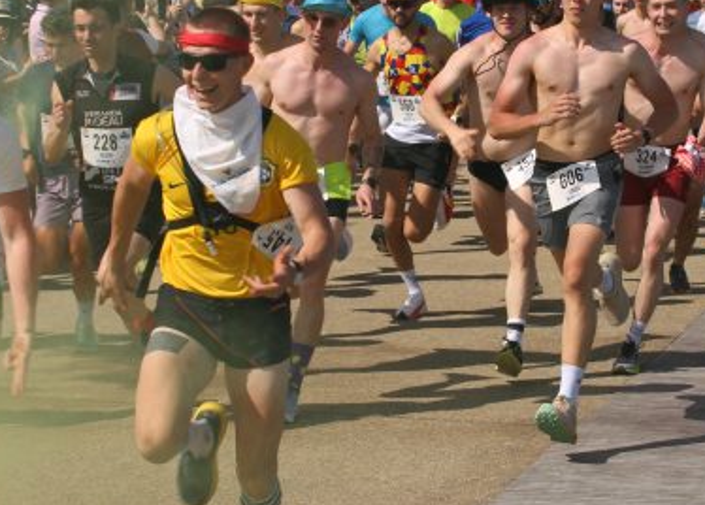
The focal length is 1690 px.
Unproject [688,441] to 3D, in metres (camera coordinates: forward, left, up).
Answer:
(7.17, -1.43, -0.80)

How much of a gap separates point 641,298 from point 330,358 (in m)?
1.65

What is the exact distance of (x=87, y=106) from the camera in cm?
819

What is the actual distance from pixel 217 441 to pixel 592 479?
83.9 inches

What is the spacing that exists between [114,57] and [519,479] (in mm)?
3038

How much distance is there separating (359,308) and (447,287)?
3.20 ft

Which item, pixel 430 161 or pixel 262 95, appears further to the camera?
pixel 430 161

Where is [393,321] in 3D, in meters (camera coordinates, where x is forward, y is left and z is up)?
(9.95, -0.24, -0.40)

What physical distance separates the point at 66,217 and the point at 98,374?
0.83 meters

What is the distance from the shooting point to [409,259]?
10.0m

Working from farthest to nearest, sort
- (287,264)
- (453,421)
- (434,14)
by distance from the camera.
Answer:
1. (434,14)
2. (453,421)
3. (287,264)

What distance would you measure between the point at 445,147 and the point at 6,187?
5.04 metres

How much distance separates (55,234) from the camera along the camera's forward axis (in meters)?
8.67

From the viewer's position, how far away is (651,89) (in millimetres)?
7606

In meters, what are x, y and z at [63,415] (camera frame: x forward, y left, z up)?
(7.52, 1.27, -0.71)

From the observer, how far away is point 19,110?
29.5 feet

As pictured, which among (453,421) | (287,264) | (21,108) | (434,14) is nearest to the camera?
(287,264)

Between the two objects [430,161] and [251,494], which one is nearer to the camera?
[251,494]

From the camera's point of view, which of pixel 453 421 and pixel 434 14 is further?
pixel 434 14

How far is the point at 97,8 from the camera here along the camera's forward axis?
26.3ft

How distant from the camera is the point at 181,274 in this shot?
5.10 meters

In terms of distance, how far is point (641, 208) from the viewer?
8496 millimetres

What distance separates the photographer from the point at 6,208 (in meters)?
5.35
